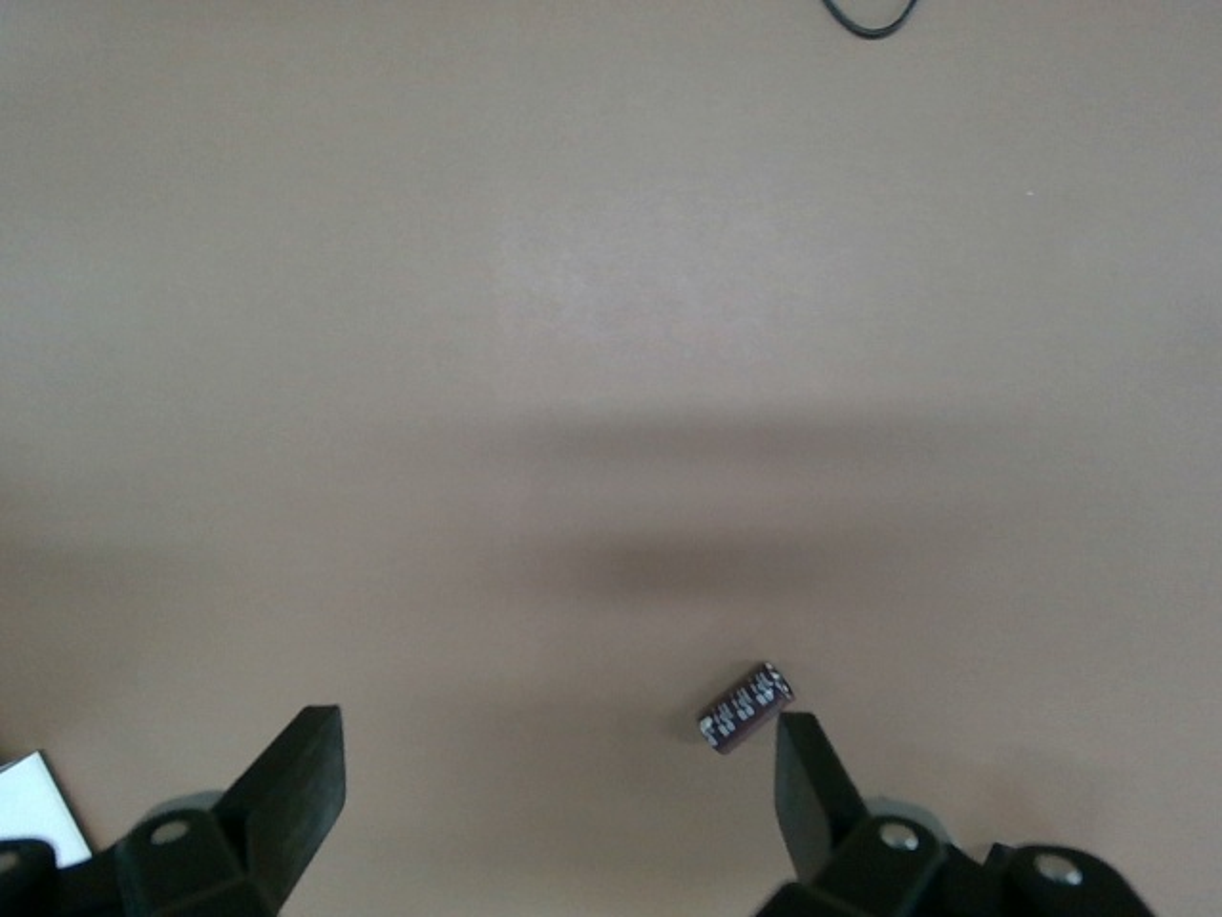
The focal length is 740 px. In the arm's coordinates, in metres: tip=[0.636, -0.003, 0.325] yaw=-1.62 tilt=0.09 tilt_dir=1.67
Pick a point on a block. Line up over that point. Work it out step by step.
Block: at (743, 709)
Spot straight below the gripper: (638, 487)
Gap right in the picture ≈ 0.069 m
Gap up in the picture ≈ -0.144 m
Picture right, in the arm's axes = (cos(yaw), sin(yaw)) = (cos(-1.62), sin(-1.62)) = (-0.049, -0.999)
Picture up, in the arm's axes = (-sin(yaw), cos(yaw)) = (0.999, -0.049)
Move = gap right × picture right + gap up × picture up = 0.069 × (-0.049, -0.999) + (-0.144) × (0.999, -0.049) = (-0.147, -0.062) m
Target = tip + move = (0.636, -0.003) + (-0.147, -0.062) = (0.489, -0.065) m
Length of the move = √((-0.147)² + (-0.062)²) = 0.160 m
Lined up before the move (within 0.02 m)? 0.160 ≥ 0.02, so no
